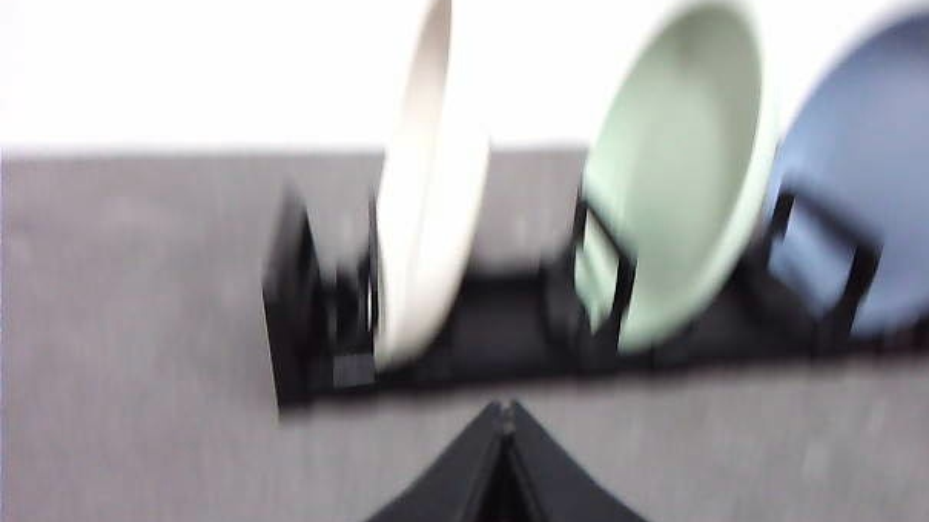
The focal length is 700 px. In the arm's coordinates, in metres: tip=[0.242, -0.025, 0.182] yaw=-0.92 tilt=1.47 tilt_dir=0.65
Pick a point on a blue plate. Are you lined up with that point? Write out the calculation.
Blue plate: at (899, 168)
Going straight down, the gripper lands: below the picture
Gap right in the picture ~ 0.257 m
Gap up in the picture ~ 0.345 m
Picture right, in the arm's axes = (cos(yaw), sin(yaw)) = (cos(-0.92), sin(-0.92)) = (0.606, -0.796)
Picture up, in the arm's axes = (-sin(yaw), cos(yaw)) = (0.796, 0.606)
Move = gap right * picture right + gap up * picture up = 0.257 * (0.606, -0.796) + 0.345 * (0.796, 0.606) = (0.430, 0.004) m
Goal = tip + move = (0.242, -0.025) + (0.430, 0.004) = (0.672, -0.021) m
Distance to move = sqrt(0.430**2 + 0.004**2) = 0.430 m
Lined up (within 0.02 m)? 0.430 >= 0.02, so no
